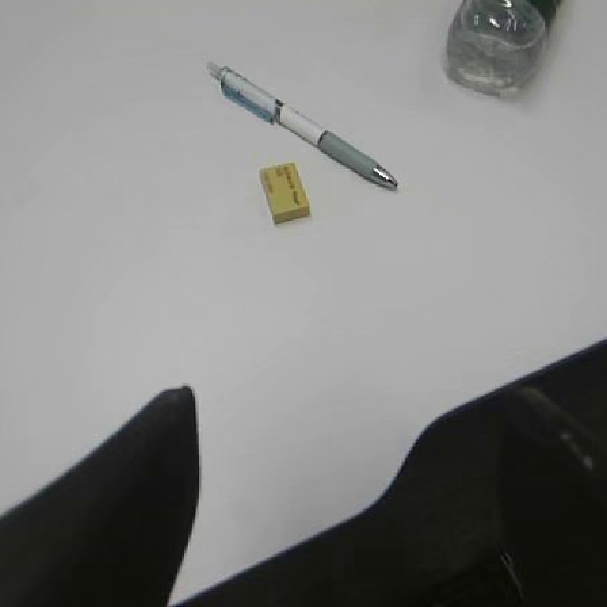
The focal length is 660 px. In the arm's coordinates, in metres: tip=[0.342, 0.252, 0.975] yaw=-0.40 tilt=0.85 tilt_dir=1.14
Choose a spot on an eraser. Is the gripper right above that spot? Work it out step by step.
Eraser: pixel (287, 194)
Going straight down, the gripper lands at: (318, 540)
Gap right in the image ≈ -0.022 m
Gap up in the image ≈ 0.180 m
Image right, in the arm's axes = (cos(yaw), sin(yaw)) = (cos(-0.40), sin(-0.40)) = (0.921, -0.389)
Image up, in the arm's axes = (-sin(yaw), cos(yaw)) = (0.389, 0.921)
Move = gap right × image right + gap up × image up = -0.022 × (0.921, -0.389) + 0.180 × (0.389, 0.921) = (0.050, 0.174) m
New position = tip + move = (0.342, 0.252) + (0.050, 0.174) = (0.392, 0.426) m
Length of the move = √(0.050² + 0.174²) = 0.181 m
Lined up (within 0.02 m)? 0.181 ≥ 0.02, so no
